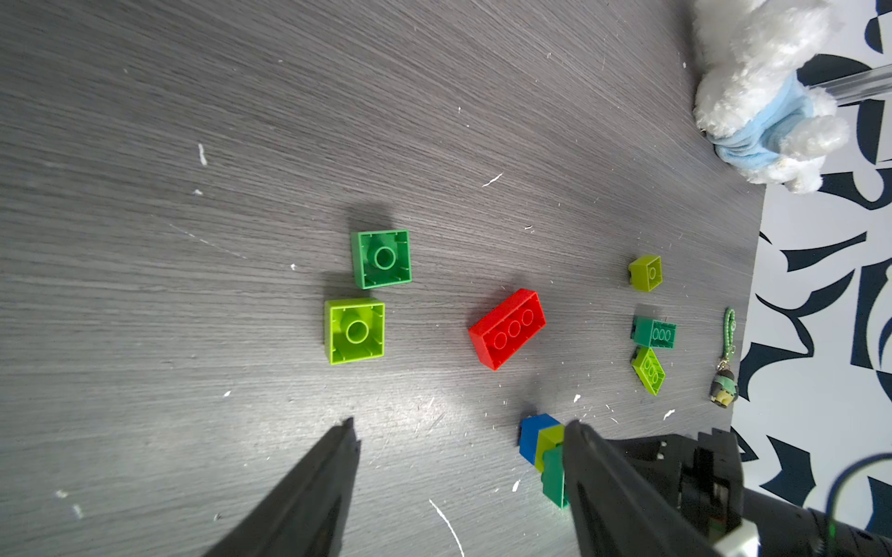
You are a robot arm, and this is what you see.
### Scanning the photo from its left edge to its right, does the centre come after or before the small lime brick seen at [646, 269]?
before

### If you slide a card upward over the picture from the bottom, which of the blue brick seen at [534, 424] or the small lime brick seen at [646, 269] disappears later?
the small lime brick

